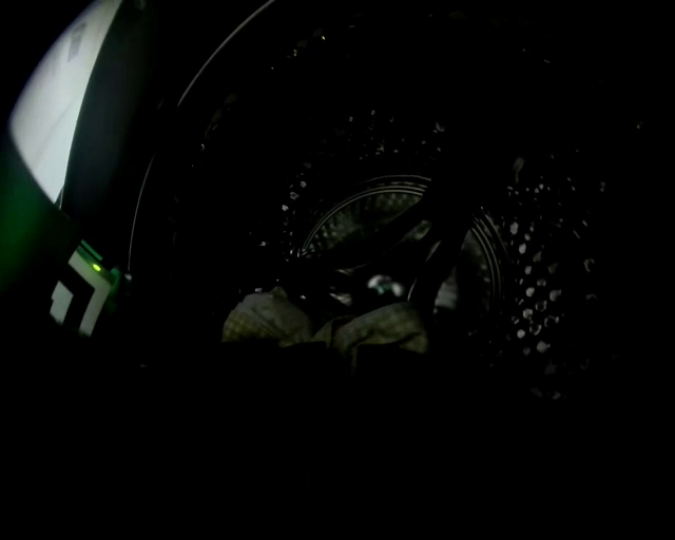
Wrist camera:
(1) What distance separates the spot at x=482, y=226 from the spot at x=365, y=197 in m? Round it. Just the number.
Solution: 0.27
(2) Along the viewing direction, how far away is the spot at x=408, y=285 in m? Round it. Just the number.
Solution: 0.33
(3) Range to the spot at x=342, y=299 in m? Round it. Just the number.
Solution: 0.38
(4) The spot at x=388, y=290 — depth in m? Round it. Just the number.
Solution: 0.35
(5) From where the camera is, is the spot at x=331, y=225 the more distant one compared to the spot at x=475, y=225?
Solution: yes
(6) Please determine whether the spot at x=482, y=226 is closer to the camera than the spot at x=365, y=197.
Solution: yes
